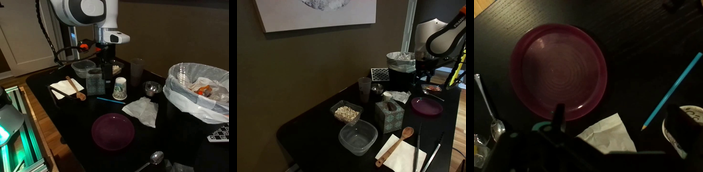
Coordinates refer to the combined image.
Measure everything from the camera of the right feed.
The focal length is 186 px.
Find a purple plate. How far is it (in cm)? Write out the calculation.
Position in the image: (559, 71)
Opposite edges: (510, 69), (607, 74)
Span in the image = √((607 − 510)² + (74 − 69)²) = 97 px
Real span ≈ 18.7 cm
Depth = focal length × real span ÷ span in the image = 186 × 18.7 ÷ 97 = 35.9 cm
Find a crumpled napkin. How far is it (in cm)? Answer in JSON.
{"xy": [611, 134], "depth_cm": 38.2}
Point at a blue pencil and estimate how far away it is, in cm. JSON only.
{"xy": [671, 91], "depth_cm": 33.7}
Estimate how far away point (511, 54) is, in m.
0.352
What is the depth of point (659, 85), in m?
0.340
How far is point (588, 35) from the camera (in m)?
0.312
